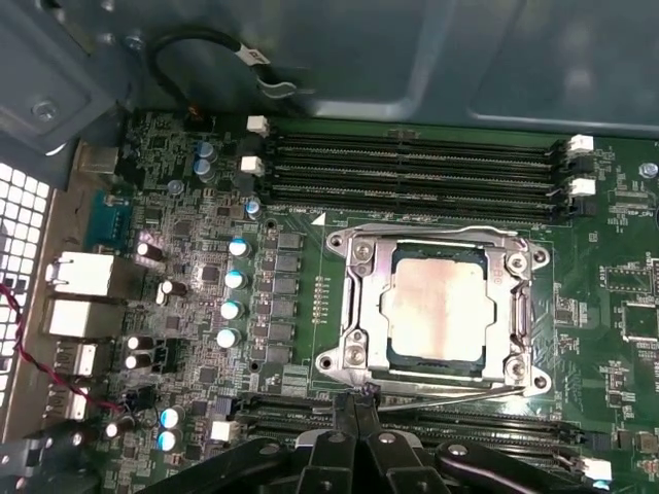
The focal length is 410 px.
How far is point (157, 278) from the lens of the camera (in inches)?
7.69

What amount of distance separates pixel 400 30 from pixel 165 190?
131 mm

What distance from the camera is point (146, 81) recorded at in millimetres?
182

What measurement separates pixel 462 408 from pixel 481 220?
0.280ft

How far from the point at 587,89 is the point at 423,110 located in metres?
0.07

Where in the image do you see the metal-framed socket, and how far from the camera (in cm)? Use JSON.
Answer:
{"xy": [355, 310], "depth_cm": 18.4}

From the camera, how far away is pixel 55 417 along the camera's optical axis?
172 millimetres

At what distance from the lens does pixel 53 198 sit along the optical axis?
0.548ft

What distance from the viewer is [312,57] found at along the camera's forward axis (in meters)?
0.17

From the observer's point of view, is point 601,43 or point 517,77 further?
point 517,77

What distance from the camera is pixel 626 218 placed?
192 millimetres

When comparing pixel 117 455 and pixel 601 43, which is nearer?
pixel 601 43

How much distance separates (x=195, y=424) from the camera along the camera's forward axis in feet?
0.60

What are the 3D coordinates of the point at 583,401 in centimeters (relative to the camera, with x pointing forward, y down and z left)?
(17.7, 6.5, -11.2)

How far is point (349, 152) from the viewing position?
0.20 metres

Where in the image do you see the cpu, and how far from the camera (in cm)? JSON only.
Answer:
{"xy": [431, 310], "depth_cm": 17.9}

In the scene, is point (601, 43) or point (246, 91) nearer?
point (601, 43)

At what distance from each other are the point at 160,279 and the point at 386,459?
14.1 centimetres

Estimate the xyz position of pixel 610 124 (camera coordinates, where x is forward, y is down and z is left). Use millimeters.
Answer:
(193, -61, -135)
